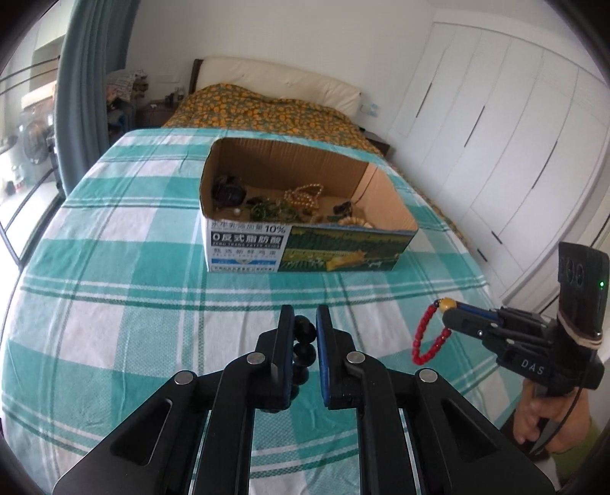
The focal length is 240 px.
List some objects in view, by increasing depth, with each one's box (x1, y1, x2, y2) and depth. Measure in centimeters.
cardboard box: [200, 137, 417, 273], 39.5 cm
orange floral blanket: [164, 83, 380, 154], 158.3 cm
wooden nightstand: [136, 100, 178, 128], 164.1 cm
cream leather headboard: [195, 56, 360, 117], 177.2 cm
wooden nightstand: [362, 130, 390, 157], 243.8 cm

